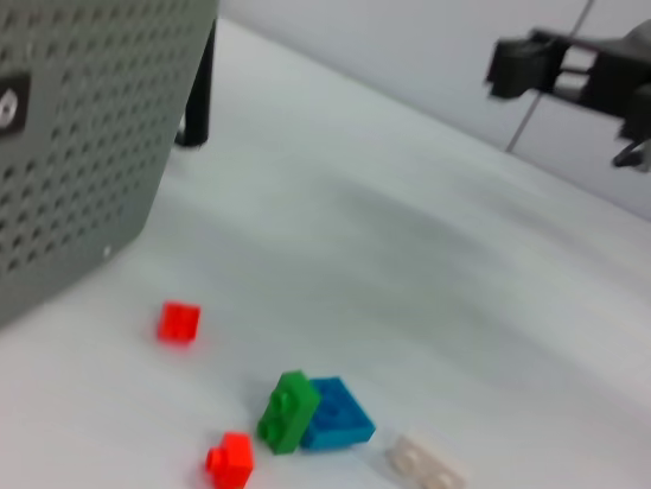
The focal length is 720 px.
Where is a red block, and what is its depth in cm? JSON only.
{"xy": [230, 459], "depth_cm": 25.3}
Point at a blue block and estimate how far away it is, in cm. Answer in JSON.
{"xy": [338, 426], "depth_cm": 29.2}
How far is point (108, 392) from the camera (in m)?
0.283
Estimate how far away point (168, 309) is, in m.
0.319
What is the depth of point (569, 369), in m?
0.432
